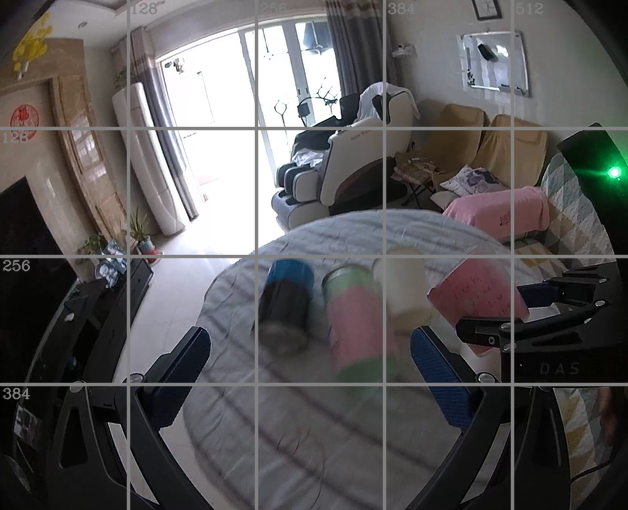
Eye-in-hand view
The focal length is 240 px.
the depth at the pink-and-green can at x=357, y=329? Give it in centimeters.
21.2
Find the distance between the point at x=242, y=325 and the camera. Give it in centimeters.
31.0
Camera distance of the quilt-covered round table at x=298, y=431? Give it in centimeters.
19.0
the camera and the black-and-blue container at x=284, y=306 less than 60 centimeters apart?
yes
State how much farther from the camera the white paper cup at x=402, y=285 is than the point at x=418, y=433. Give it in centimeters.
8.9
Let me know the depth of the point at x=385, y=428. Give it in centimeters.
17.7
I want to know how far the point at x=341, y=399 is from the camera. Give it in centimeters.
21.2
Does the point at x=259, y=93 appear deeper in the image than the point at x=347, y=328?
yes
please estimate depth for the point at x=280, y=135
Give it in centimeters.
248.4
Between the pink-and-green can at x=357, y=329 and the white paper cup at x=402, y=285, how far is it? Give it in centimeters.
8.0
